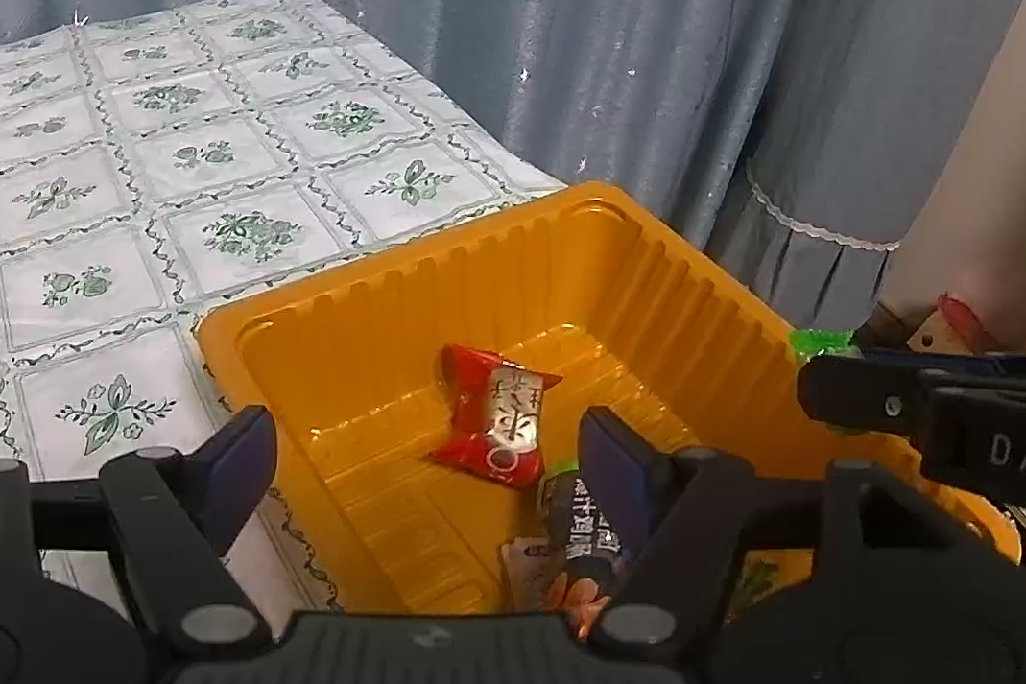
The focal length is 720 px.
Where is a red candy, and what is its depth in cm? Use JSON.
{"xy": [497, 416], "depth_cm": 27.7}
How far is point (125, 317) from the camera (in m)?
0.330
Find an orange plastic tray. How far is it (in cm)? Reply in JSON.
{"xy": [353, 301], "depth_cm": 28.3}
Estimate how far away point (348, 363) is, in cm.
29.1
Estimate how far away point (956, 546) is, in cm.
6.1
